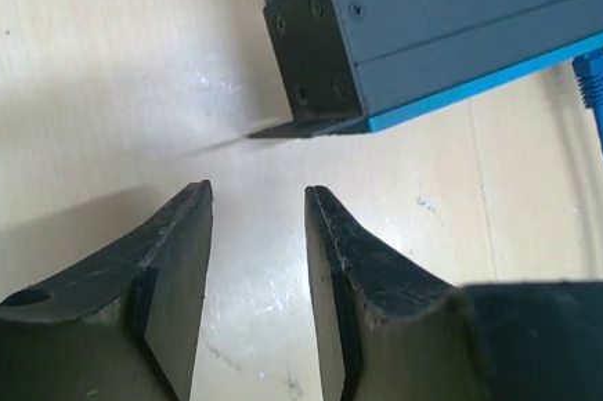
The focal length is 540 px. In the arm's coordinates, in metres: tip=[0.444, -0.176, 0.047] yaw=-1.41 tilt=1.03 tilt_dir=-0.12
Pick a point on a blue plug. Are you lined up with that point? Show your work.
Blue plug: at (591, 79)
Spot straight below the gripper: (225, 191)
Gap right in the image ≈ 0.154 m
Gap up in the image ≈ 0.043 m
Image right, in the arm's axes = (cos(yaw), sin(yaw)) = (cos(-1.41), sin(-1.41)) = (0.160, -0.987)
Image up, in the arm's axes = (-sin(yaw), cos(yaw)) = (0.987, 0.160)
Move = gap right × image right + gap up × image up = 0.154 × (0.160, -0.987) + 0.043 × (0.987, 0.160) = (0.067, -0.145) m
Goal = tip + move = (0.444, -0.176) + (0.067, -0.145) = (0.511, -0.321) m
Length of the move = √(0.067² + (-0.145)²) = 0.160 m
Lined up (within 0.02 m)? 0.160 ≥ 0.02, so no
